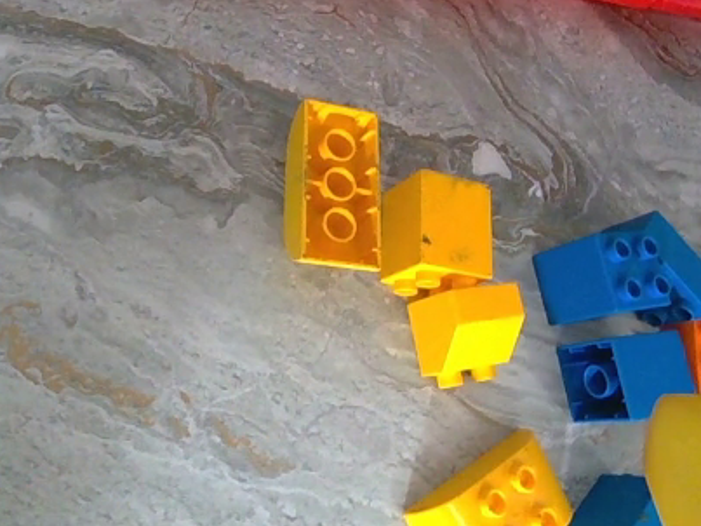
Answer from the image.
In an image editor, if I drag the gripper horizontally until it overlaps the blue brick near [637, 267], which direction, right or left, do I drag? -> right
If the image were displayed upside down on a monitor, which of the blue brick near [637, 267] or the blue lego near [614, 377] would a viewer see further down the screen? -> the blue brick
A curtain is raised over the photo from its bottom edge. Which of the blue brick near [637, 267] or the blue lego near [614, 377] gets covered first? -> the blue lego
